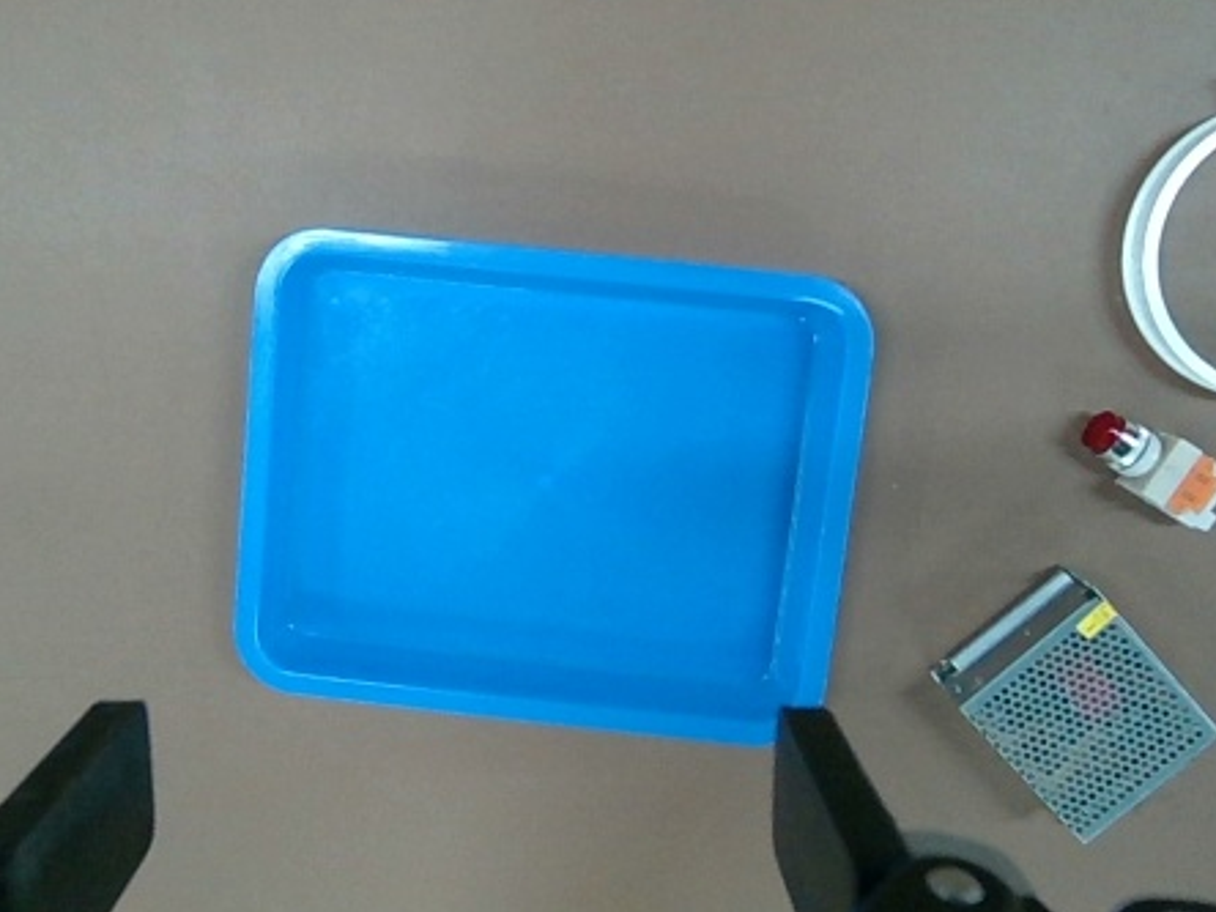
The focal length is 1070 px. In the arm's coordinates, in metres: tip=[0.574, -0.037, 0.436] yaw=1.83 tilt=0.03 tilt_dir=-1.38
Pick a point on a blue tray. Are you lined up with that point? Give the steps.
Blue tray: at (549, 491)
Going straight down, the gripper lands at: (536, 407)
Offset right in the image: about 0.007 m
Offset up in the image: about -0.048 m
Image right, in the arm's axes = (cos(yaw), sin(yaw)) = (cos(1.83), sin(1.83)) = (-0.256, 0.967)
Image up, in the arm's axes = (-sin(yaw), cos(yaw)) = (-0.967, -0.256)
Move = offset right * image right + offset up * image up = 0.007 * (-0.256, 0.967) + (-0.048) * (-0.967, -0.256) = (0.045, 0.019) m
Target = tip + move = (0.574, -0.037) + (0.045, 0.019) = (0.619, -0.018) m
Distance to move = sqrt(0.045^2 + 0.019^2) = 0.049 m
Lined up (within 0.02 m)? 0.049 >= 0.02, so no
